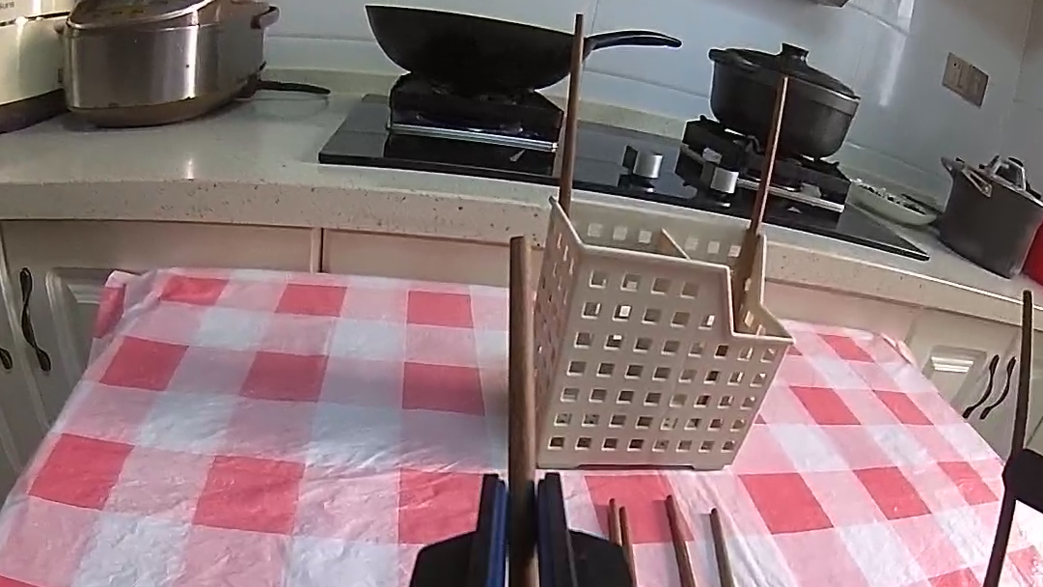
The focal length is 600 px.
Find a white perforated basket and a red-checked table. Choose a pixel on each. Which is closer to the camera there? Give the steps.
White perforated basket: at (651, 379), depth ≈ 33.3 cm
Red-checked table: at (217, 486), depth ≈ 29.6 cm
Compare the depths: 29.6 < 33.3
Answer: red-checked table
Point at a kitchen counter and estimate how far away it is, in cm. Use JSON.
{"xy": [43, 177], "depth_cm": 43.0}
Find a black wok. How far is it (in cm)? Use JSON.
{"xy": [478, 46], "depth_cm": 61.9}
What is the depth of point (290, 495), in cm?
30.3
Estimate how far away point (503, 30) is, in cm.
59.4
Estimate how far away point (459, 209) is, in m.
0.502
